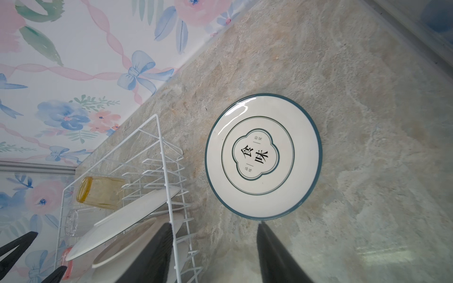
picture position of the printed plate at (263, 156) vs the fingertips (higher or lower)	Higher
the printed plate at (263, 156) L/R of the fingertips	Right
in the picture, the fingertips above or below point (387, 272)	Above
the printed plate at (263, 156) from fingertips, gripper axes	3.4 in to the right, 2.3 in down, 6.8 in forward
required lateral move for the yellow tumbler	Left
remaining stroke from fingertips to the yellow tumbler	9.9 in
